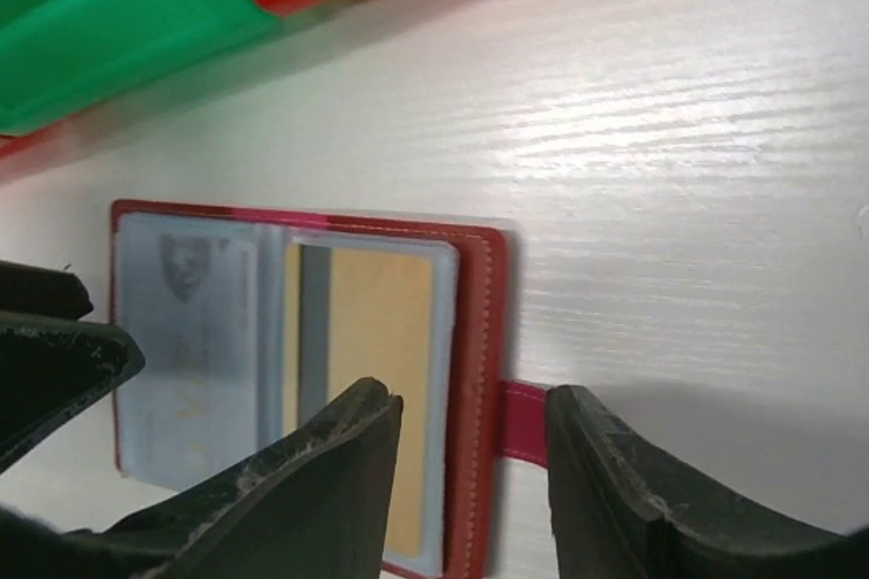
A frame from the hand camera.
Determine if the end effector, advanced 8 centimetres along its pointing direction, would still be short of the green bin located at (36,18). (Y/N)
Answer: Y
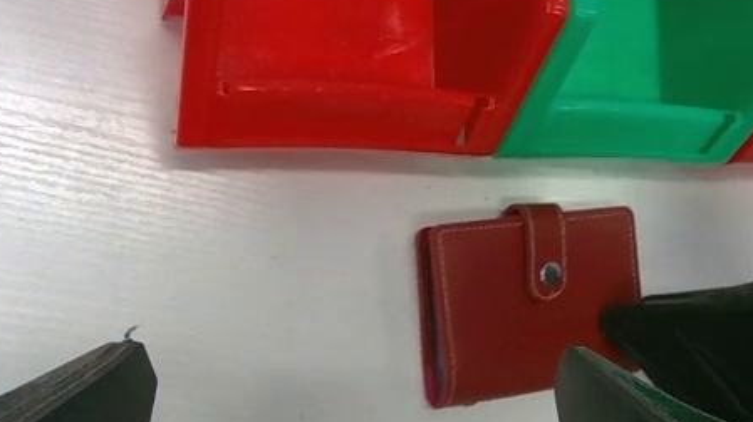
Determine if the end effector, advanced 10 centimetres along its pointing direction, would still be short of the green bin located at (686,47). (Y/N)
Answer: Y
